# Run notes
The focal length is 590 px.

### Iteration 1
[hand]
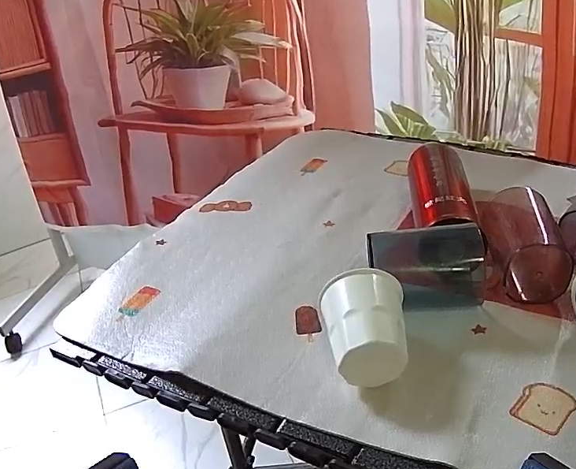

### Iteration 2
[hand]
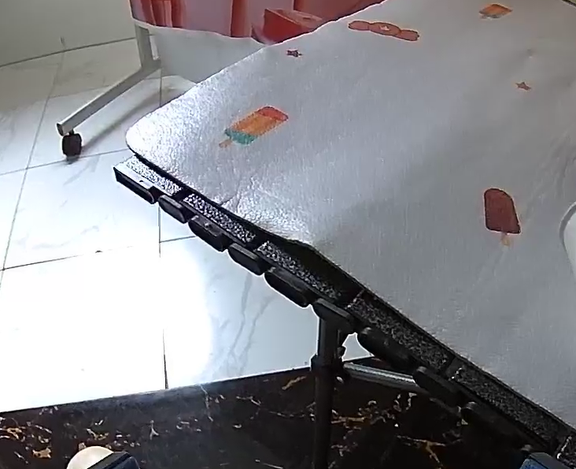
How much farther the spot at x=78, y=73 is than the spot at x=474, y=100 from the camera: 41 inches.
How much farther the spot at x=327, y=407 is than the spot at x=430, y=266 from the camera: 11 inches.
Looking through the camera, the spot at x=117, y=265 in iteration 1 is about 23 inches away.
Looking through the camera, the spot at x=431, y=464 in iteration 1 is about 13 inches away.
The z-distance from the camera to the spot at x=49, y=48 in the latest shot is 60 inches.
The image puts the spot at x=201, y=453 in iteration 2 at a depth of 28 inches.
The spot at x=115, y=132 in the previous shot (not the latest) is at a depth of 46 inches.
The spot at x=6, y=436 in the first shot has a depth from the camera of 41 inches.
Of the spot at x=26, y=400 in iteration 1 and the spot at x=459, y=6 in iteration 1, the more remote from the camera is the spot at x=26, y=400 in iteration 1.
